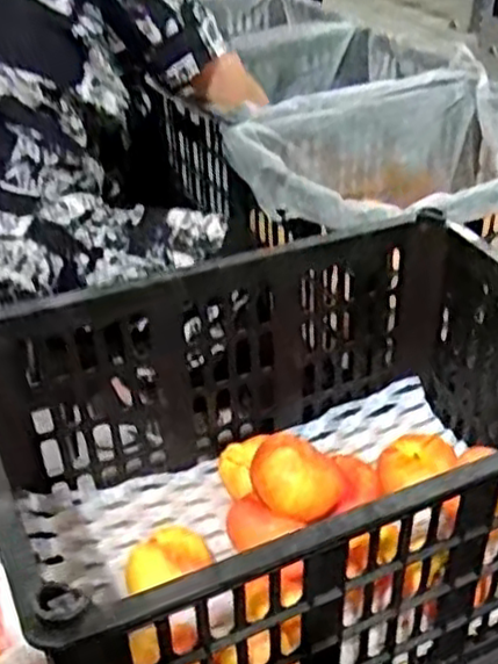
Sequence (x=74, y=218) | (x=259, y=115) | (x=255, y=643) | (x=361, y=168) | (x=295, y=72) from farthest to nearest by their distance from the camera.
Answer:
(x=295, y=72) → (x=361, y=168) → (x=259, y=115) → (x=74, y=218) → (x=255, y=643)

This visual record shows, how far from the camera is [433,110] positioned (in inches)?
53.11

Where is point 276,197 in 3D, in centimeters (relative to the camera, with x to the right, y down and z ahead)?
(3.8, -17.2, 105.0)

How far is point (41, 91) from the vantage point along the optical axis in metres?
1.077

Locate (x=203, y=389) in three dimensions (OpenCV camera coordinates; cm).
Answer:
(-4.5, 6.0, 83.0)

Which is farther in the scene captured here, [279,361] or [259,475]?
[279,361]

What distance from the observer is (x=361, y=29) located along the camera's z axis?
1.593 metres

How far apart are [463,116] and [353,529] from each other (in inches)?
41.19

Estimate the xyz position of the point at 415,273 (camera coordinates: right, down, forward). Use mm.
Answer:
(181, -64, 865)

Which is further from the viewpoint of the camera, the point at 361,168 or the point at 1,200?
the point at 361,168

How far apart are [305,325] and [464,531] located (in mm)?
344

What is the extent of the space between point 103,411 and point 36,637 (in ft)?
1.208

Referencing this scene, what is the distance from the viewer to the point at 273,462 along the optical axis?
73.0 centimetres

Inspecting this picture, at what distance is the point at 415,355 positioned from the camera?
925 millimetres

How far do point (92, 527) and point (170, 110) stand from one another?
771 millimetres

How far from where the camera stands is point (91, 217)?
3.507 ft

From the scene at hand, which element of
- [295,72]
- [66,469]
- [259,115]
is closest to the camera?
[66,469]

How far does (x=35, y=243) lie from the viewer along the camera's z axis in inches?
41.91

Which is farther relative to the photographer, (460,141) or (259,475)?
(460,141)

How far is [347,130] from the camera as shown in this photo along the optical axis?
1.286 m

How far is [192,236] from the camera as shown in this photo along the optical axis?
41.76 inches

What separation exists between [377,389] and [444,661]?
340mm

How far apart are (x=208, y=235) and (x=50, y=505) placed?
42.0cm
